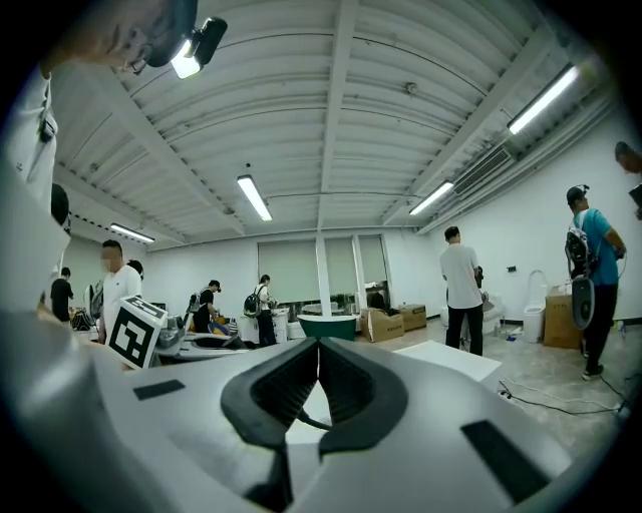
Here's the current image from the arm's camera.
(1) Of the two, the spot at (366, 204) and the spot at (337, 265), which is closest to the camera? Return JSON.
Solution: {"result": "spot at (366, 204)"}
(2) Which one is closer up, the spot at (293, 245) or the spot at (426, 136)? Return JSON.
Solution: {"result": "spot at (426, 136)"}
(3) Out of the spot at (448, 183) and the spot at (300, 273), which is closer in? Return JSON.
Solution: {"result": "spot at (448, 183)"}
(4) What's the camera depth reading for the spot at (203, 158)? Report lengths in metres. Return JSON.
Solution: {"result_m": 1.36}
